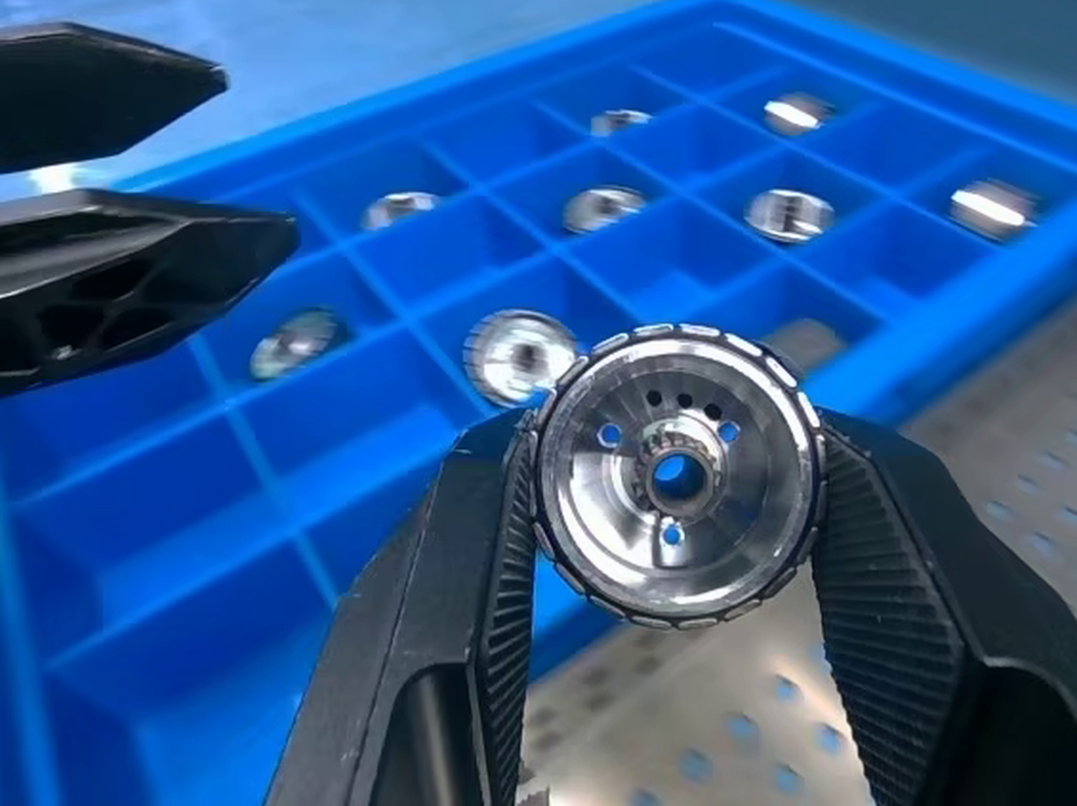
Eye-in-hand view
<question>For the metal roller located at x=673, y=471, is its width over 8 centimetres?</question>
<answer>no</answer>
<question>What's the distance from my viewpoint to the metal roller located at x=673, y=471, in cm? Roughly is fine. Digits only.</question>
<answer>9</answer>
